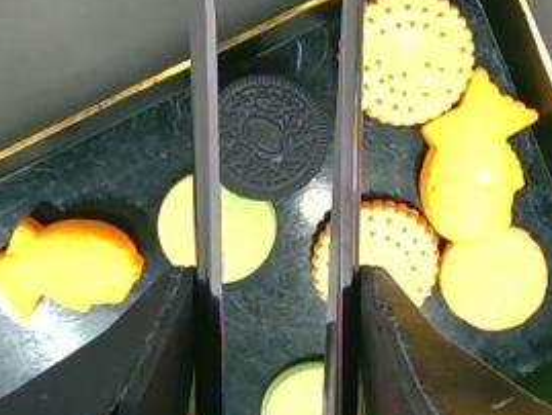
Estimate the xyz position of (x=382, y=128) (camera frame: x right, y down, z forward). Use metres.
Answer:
(0.040, -0.030, 0.301)

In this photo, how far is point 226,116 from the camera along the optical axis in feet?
0.95

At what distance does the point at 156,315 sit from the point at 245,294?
0.663ft

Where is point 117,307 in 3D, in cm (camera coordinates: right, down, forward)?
(-6.3, 3.9, 32.0)

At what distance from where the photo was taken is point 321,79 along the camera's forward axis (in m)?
0.29

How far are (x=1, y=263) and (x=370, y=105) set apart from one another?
151mm

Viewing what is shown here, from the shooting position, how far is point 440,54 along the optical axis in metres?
0.28

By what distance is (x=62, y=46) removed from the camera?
297mm

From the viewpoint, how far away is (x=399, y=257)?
12.02 inches

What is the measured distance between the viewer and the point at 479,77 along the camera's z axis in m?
0.29

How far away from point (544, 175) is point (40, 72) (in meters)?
0.20

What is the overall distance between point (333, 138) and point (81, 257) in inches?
4.07

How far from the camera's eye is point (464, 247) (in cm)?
30.6

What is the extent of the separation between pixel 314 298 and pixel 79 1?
14.5 cm

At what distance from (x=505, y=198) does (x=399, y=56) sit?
65mm

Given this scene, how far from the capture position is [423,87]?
288 mm

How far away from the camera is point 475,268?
0.31 metres

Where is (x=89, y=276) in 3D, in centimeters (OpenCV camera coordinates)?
(-7.0, 2.6, 30.1)
